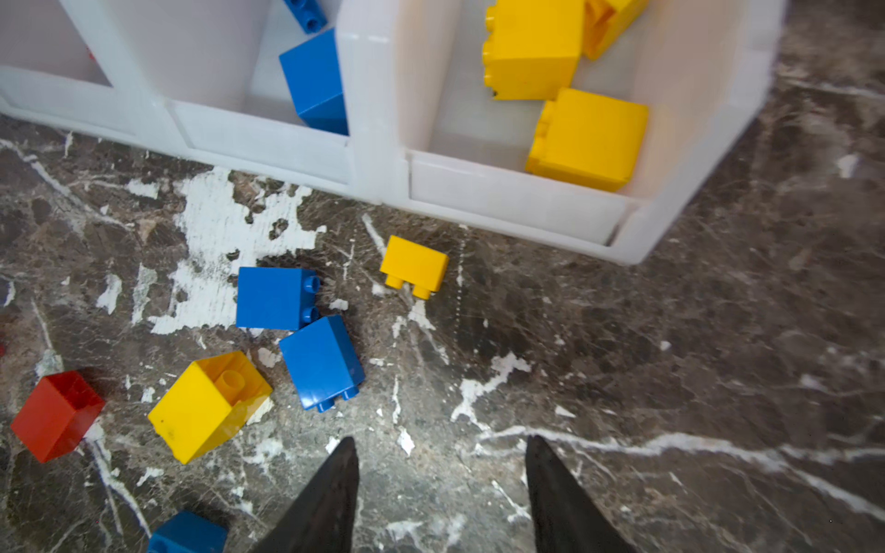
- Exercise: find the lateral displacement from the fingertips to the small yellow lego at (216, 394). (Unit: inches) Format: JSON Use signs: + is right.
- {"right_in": -4.3}
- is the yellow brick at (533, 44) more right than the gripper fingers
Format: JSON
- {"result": true}
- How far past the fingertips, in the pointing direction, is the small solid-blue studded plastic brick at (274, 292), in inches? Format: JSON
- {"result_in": 3.5}
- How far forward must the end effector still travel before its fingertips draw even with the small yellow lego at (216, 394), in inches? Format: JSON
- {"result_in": 2.1}
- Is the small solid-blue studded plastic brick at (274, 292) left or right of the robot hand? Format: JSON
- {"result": "left"}
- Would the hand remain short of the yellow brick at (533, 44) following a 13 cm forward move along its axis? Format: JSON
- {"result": false}
